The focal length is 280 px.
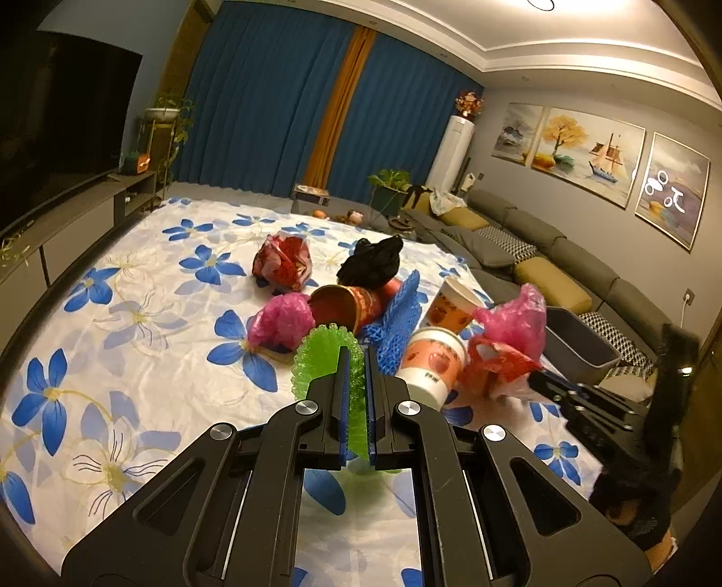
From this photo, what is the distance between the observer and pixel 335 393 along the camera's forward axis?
0.082 metres

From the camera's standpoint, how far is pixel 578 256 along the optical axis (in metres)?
1.571

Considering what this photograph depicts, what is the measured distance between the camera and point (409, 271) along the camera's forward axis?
57.6cm

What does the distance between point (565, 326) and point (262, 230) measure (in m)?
0.765

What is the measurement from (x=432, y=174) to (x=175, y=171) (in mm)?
3181

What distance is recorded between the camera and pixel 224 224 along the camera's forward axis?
49.0cm

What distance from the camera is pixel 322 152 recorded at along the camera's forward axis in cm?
292.9

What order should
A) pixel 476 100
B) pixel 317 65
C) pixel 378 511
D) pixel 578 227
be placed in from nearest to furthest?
pixel 378 511 < pixel 578 227 < pixel 317 65 < pixel 476 100

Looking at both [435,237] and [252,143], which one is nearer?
[435,237]

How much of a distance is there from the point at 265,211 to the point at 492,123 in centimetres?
341.1

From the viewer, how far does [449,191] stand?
3.216 m

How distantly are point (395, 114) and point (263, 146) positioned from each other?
1613 millimetres

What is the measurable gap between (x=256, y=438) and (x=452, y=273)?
0.649 metres

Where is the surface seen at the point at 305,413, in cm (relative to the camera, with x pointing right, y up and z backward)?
(-1.5, -3.5, -7.1)

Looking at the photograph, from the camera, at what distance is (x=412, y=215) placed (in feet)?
8.417

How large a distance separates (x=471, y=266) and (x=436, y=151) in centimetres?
220.5

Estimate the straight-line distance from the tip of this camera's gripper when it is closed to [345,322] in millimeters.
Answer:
162

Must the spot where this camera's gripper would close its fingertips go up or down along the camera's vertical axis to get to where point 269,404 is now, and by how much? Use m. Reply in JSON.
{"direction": "down", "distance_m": 0.065}

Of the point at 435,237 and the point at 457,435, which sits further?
the point at 435,237

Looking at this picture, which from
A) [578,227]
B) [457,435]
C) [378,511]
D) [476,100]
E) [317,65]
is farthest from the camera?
[476,100]

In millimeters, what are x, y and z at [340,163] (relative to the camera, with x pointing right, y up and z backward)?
(-208, 1481, -3046)

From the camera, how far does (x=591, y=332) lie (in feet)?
1.594

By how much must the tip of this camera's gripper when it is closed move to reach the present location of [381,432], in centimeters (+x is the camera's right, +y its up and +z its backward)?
(0.7, -0.5, 6.2)

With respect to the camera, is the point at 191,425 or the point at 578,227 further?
the point at 578,227

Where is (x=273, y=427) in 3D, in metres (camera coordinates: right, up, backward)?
(-0.023, -0.037, -0.064)

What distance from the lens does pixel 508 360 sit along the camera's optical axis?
237 mm

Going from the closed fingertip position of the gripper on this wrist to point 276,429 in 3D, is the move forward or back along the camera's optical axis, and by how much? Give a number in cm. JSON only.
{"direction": "back", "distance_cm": 6.6}
